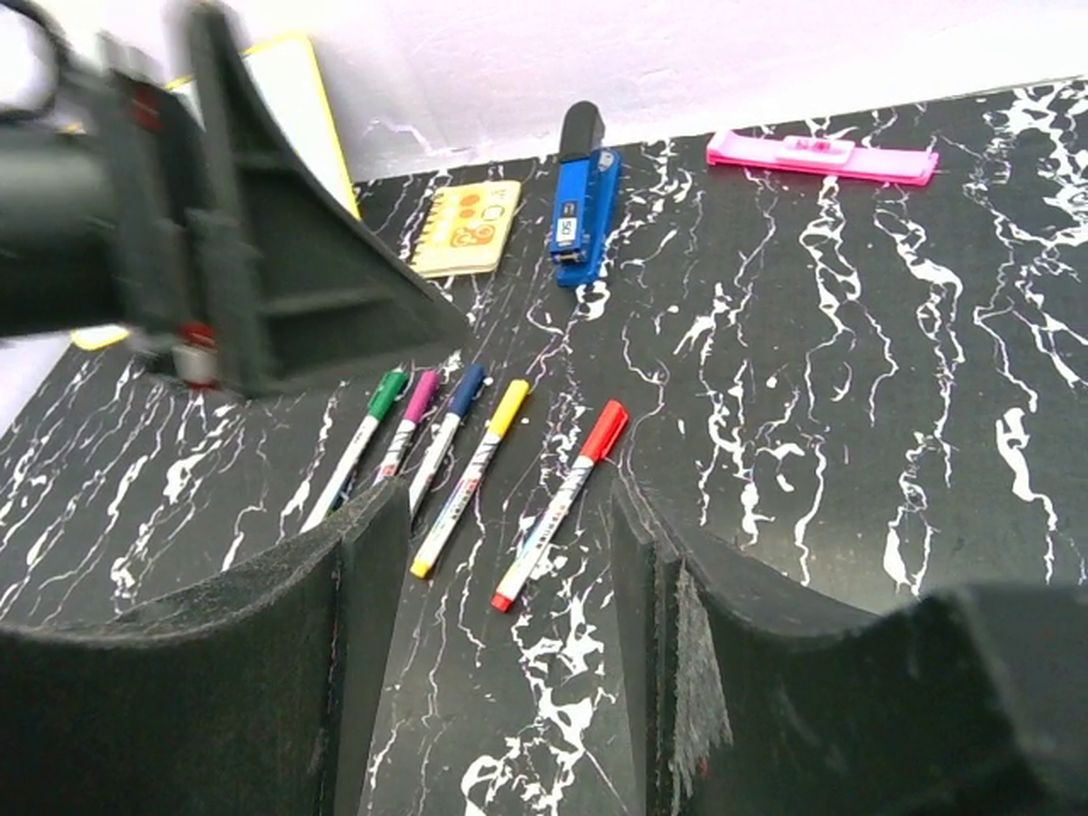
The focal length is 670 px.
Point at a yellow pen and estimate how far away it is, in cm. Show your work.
Position in the image: (515, 395)
Edge pixels: (416, 576), (523, 380)
Size in the image = √((523 - 416)² + (576 - 380)²) = 223 px
True size ≈ 14.1 cm
Distance = focal length · true size / size in the image = 670 · 14.1 / 223 = 42.4 cm
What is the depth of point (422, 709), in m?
0.350
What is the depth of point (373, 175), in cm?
67.8
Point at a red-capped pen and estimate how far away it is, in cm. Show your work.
Position in the image: (606, 432)
Edge pixels: (500, 608), (621, 405)
Size in the image = √((621 - 500)² + (608 - 405)²) = 236 px
True size ≈ 13.8 cm
Distance = focal length · true size / size in the image = 670 · 13.8 / 236 = 39.2 cm
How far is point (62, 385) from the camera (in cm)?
64.7
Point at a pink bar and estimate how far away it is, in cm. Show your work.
Position in the image: (828, 157)
Edge pixels: (708, 144), (934, 168)
Size in the image = √((934 - 708)² + (168 - 144)²) = 227 px
True size ≈ 15.9 cm
Distance = focal length · true size / size in the image = 670 · 15.9 / 227 = 46.9 cm
